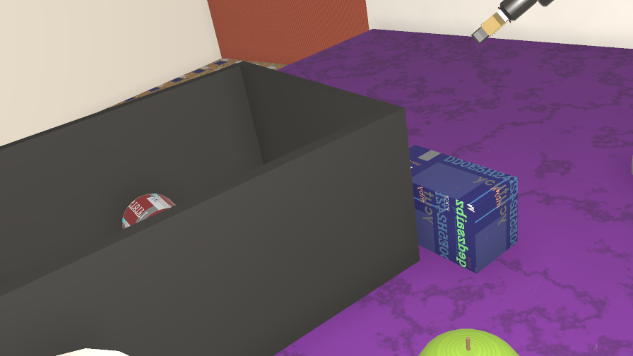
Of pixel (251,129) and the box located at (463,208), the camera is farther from pixel (251,129).
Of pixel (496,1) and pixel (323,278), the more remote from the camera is pixel (496,1).
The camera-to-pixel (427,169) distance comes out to 57 cm.
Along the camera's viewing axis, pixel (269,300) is 46 cm out.
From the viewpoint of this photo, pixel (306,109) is 61 cm away.
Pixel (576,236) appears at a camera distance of 56 cm.
